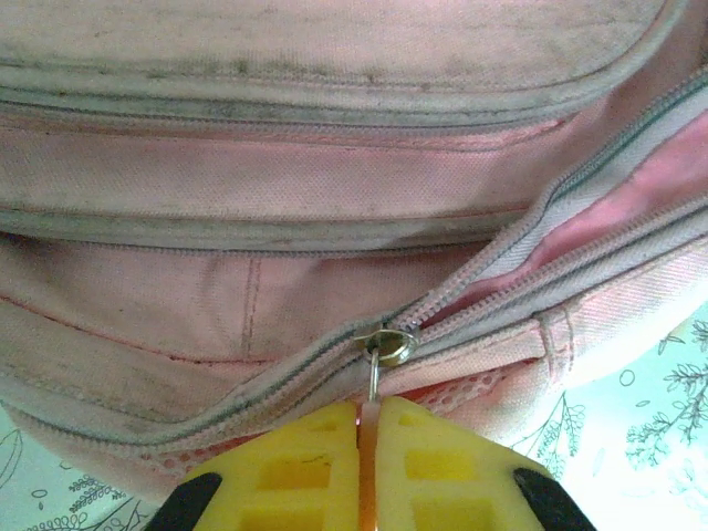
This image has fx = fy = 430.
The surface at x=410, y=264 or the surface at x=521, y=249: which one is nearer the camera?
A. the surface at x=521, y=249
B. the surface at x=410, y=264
A
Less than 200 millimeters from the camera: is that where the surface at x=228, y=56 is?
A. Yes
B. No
A
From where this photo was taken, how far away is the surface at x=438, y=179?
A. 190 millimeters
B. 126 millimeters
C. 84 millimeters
B
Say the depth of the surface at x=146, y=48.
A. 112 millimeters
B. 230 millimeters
A
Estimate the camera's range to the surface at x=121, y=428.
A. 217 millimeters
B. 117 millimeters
B
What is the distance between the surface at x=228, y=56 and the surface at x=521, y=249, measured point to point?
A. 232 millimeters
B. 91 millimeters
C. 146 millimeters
B
